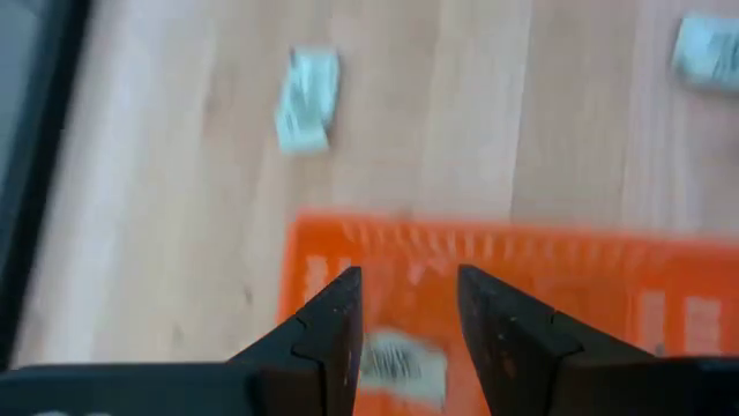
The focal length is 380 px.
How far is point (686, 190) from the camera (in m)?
0.161
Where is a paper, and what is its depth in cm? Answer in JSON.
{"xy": [304, 116], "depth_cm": 21.2}
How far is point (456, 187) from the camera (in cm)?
18.6
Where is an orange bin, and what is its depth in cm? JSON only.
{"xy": [648, 288], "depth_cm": 14.9}
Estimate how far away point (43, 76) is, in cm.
25.4
